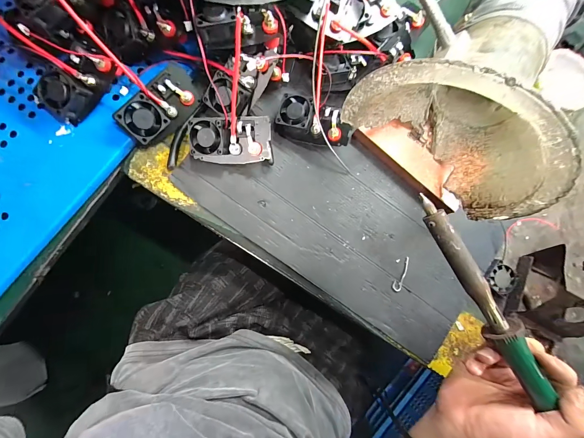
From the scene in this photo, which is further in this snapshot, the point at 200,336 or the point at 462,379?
the point at 200,336

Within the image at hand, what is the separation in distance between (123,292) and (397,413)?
103.0cm

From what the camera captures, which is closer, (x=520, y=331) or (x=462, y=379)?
(x=520, y=331)

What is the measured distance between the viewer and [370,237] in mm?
368

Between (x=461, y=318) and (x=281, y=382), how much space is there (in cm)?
25.7

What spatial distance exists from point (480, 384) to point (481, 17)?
1.290ft

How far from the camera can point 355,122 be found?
1.053ft

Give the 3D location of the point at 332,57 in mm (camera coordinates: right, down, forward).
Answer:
(51, -206, 352)

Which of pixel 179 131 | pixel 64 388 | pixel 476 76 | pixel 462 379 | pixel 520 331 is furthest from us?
pixel 64 388

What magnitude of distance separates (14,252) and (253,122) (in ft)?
0.99

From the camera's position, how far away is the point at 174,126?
34.2 cm

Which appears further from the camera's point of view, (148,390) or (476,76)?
(148,390)

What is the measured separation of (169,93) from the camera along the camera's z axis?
12.50 inches

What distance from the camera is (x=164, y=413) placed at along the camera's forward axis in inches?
11.37

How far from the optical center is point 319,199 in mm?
364

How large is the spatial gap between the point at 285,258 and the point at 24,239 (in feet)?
0.97

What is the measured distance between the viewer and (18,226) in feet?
1.01

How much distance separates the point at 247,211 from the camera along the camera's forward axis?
0.35m

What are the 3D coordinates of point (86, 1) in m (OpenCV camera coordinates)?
(-0.218, -0.231, 0.294)

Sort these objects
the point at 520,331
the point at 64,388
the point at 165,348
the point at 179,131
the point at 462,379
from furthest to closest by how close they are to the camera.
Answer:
1. the point at 64,388
2. the point at 165,348
3. the point at 179,131
4. the point at 462,379
5. the point at 520,331

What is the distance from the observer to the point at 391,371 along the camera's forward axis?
0.86m

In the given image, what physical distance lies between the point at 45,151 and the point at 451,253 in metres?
0.45

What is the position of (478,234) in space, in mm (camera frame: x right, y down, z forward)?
(273, 23, 405)
